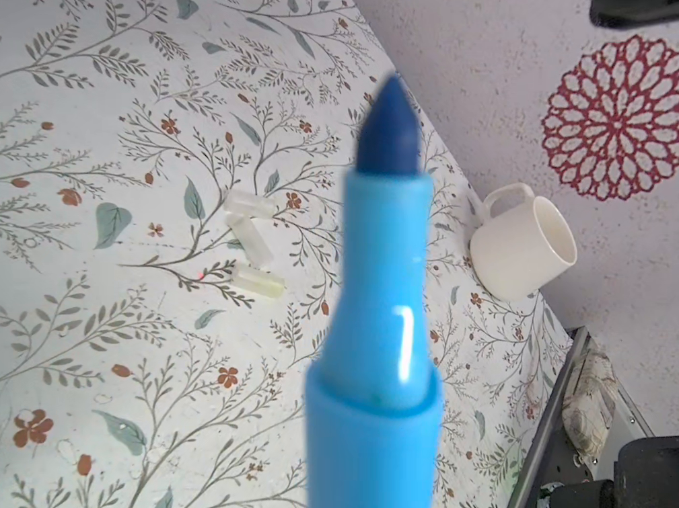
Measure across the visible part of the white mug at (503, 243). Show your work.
Real size ≈ 12.2 cm
Opposite edges: (471, 262), (560, 211)
Size in the image = √((560 - 471)² + (262 - 211)²) = 103 px
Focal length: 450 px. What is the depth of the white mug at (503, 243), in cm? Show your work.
Distance = focal length × real size / size in the image = 450 × 12.2 / 103 = 53.3 cm
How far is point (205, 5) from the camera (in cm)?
39.2
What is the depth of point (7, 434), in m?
0.208
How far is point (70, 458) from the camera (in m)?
0.219
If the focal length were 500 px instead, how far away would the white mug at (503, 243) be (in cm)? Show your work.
Distance = focal length × real size / size in the image = 500 × 12.2 / 103 = 59.2 cm
